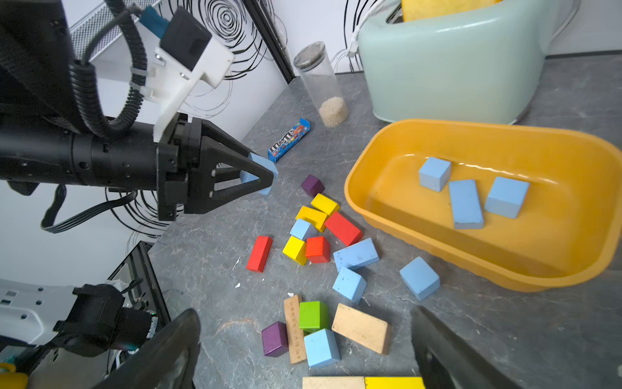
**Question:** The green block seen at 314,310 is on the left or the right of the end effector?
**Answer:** right

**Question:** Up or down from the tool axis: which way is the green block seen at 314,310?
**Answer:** down

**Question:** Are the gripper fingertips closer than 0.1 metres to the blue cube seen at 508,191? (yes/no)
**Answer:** no

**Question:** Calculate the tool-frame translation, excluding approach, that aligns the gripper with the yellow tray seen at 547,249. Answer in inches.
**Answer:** right: 10.0 inches; down: 2.4 inches

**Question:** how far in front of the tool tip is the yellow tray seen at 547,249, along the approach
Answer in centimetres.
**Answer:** 11.8 centimetres

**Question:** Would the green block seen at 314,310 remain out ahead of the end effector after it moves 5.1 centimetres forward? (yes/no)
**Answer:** yes

